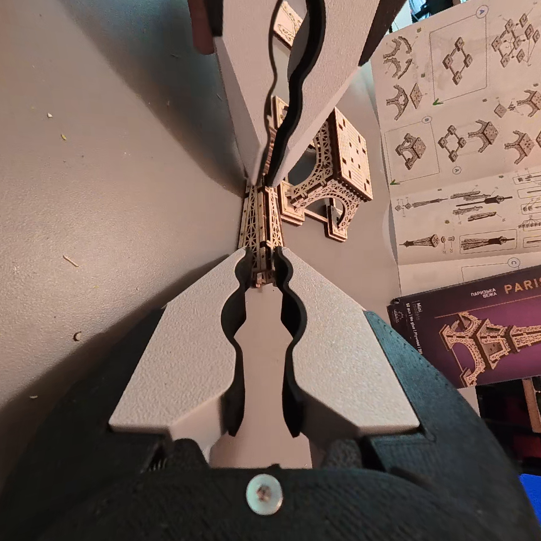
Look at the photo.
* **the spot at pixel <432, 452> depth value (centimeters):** 5.9
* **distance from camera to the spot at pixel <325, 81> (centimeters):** 13.6
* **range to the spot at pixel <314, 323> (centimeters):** 9.0
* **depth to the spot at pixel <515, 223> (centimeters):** 30.5
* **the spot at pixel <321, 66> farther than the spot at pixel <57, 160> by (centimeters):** 2.7
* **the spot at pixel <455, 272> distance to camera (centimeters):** 32.3
